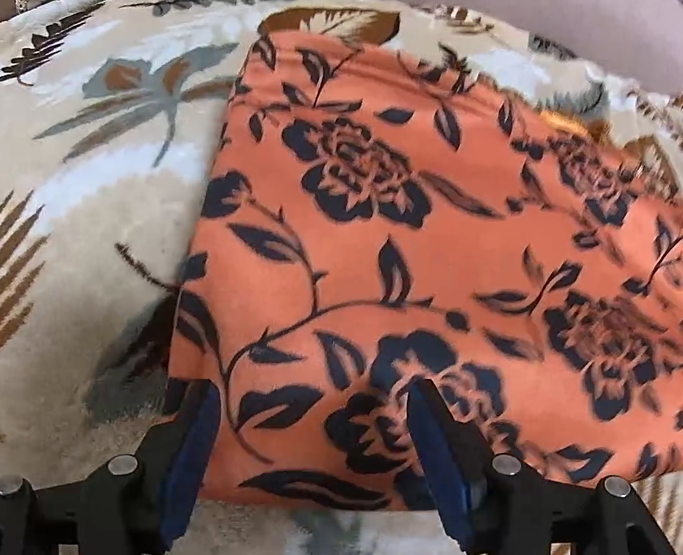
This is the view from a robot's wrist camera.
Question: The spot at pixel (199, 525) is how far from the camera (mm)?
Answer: About 119 millimeters.

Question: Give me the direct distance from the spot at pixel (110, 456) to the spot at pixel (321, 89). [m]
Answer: My estimate is 0.21 meters.

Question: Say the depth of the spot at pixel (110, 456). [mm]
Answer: 123 millimeters from the camera.

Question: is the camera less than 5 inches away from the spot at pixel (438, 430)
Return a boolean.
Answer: true

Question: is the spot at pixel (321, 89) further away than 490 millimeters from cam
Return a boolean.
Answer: false

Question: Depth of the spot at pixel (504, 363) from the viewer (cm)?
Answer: Approximately 15 centimeters.

